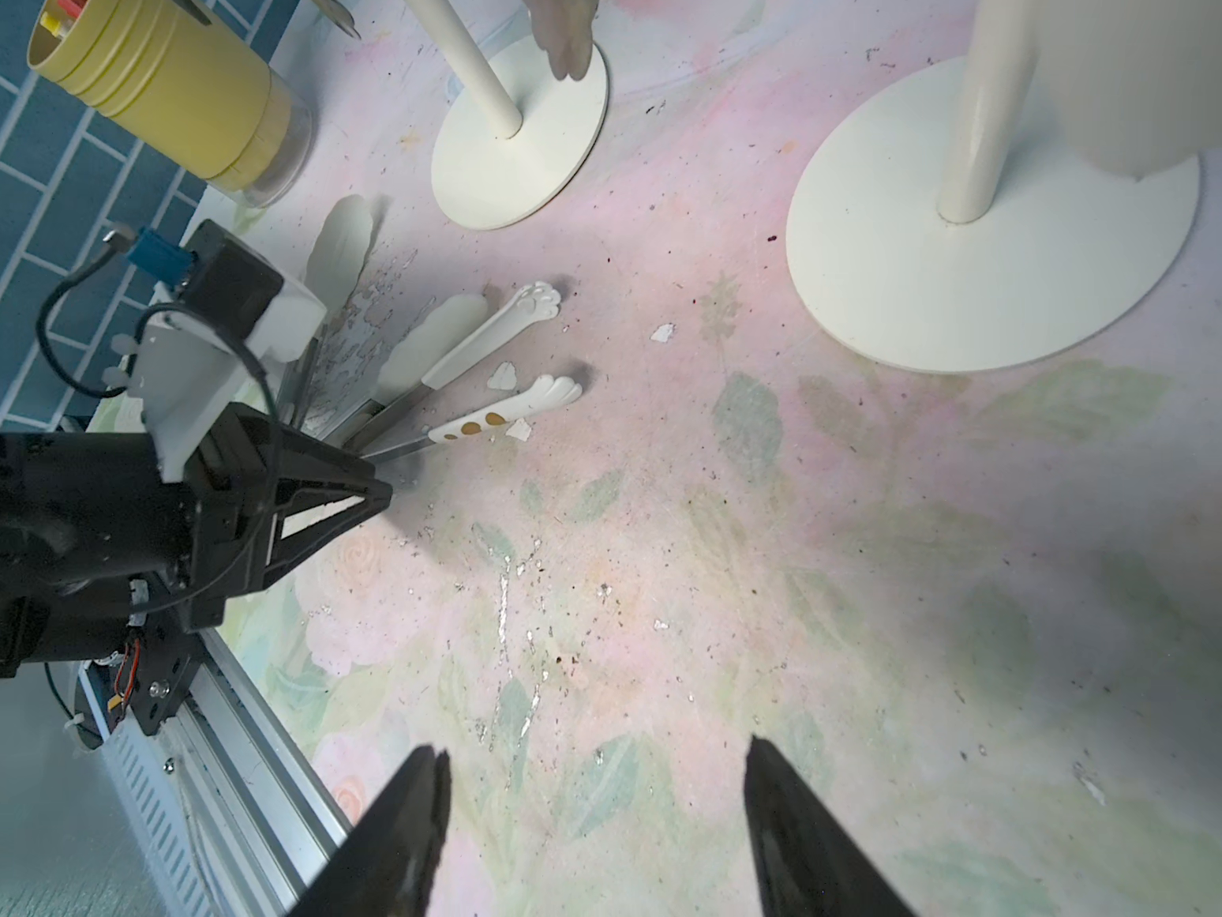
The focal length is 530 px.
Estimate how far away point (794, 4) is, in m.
0.295
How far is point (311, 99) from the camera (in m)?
0.516
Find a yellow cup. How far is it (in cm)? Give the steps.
Location: (172, 76)
Endpoints: (138, 136), (216, 16)
Size in the image = sqrt((216 - 138)^2 + (136 - 16)^2) = 143 px
Actual size ≈ 10.5 cm
Distance from the camera = focal length * actual size / size in the image = 530 * 10.5 / 143 = 38.9 cm
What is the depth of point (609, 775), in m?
0.244
